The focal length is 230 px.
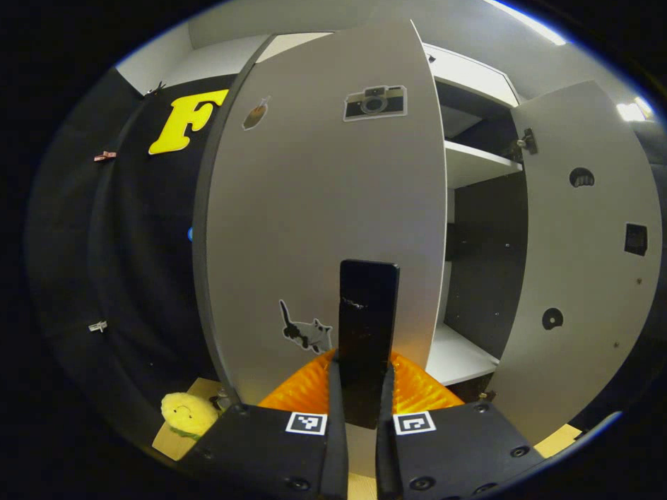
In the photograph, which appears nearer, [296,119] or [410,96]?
[410,96]

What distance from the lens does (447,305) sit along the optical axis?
1.756ft

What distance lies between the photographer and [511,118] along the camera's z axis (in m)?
0.261

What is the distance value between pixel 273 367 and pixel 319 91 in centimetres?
29.8

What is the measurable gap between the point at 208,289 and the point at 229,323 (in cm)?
4.5

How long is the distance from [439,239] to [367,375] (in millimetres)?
103

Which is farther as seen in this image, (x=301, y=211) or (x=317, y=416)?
(x=301, y=211)

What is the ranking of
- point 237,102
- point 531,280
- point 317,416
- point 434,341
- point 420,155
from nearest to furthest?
point 317,416 → point 420,155 → point 237,102 → point 531,280 → point 434,341

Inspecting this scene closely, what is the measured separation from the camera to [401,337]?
0.138m

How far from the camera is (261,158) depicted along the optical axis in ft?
0.610

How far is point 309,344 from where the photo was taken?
0.165m

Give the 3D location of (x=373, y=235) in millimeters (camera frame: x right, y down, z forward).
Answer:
(26, -11, 146)

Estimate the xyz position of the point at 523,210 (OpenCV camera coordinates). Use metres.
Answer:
(0.328, -0.082, 0.285)

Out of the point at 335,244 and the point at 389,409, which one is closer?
the point at 389,409

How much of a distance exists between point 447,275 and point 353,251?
48.5cm

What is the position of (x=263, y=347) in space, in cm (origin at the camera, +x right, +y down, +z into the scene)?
(-6.6, 10.1, 18.4)

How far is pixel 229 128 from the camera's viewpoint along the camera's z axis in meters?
0.204

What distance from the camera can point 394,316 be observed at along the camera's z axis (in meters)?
0.105

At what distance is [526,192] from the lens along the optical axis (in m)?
0.274

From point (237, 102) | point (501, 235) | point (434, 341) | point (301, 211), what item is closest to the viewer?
point (301, 211)

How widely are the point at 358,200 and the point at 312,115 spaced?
0.106 metres

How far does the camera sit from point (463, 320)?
1.488 ft

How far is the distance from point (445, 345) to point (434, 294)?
1.305ft
